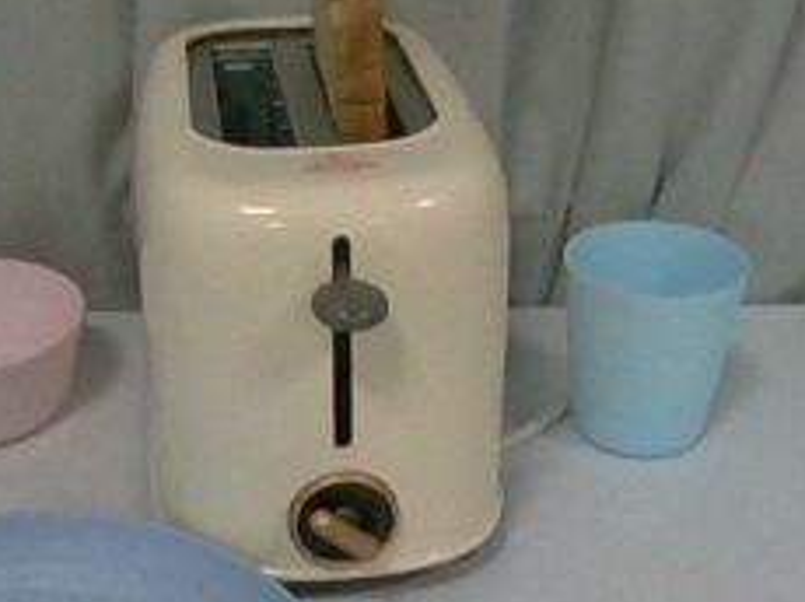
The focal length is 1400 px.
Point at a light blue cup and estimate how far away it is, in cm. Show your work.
Pixel: (645, 393)
Edges: (656, 222), (656, 456)
Apparent size = 456 − 222 = 234 px
Actual size ≈ 10.4 cm
Distance from the camera = focal length × actual size / apparent size = 1400 × 10.4 / 234 = 62.2 cm
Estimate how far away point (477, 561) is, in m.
0.543
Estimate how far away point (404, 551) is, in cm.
50.9
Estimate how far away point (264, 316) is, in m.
0.463
